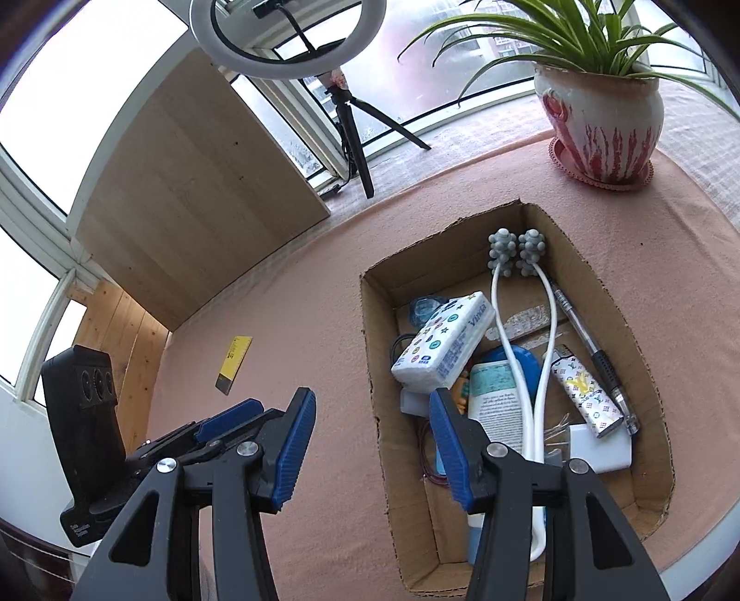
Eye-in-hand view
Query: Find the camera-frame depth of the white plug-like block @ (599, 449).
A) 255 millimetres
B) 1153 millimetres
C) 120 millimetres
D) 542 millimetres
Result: C
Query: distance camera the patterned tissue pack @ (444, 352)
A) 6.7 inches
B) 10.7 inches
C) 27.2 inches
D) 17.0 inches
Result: A
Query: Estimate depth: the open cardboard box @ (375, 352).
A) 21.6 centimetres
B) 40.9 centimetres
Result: A
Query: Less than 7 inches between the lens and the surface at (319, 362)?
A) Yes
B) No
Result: B
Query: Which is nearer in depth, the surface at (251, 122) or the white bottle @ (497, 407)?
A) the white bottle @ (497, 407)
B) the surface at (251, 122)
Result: A
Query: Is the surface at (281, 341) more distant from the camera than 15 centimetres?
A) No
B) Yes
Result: B
